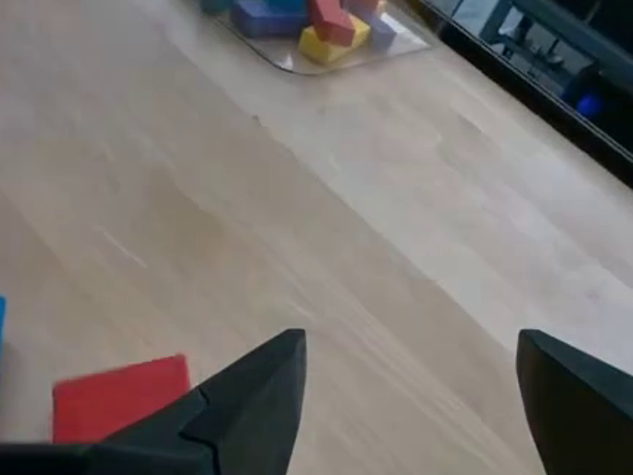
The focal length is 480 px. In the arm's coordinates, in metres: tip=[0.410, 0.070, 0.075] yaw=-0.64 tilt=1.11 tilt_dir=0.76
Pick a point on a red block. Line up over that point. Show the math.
Red block: at (103, 400)
Going straight down, the gripper lands at: (319, 468)
Error right in the image ~ -0.073 m
Error up in the image ~ 0.004 m
Image right, in the arm's axes = (cos(yaw), sin(yaw)) = (cos(-0.64), sin(-0.64)) = (0.802, -0.597)
Image up, in the arm's axes = (-sin(yaw), cos(yaw)) = (0.597, 0.802)
Move = error right * image right + error up * image up = -0.073 * (0.802, -0.597) + 0.004 * (0.597, 0.802) = (-0.056, 0.047) m
Target = tip + move = (0.410, 0.070) + (-0.056, 0.047) = (0.354, 0.117) m
Distance to move = sqrt((-0.056)**2 + 0.047**2) = 0.073 m
Lined up to begin with (within 0.02 m)? 0.073 >= 0.02, so no
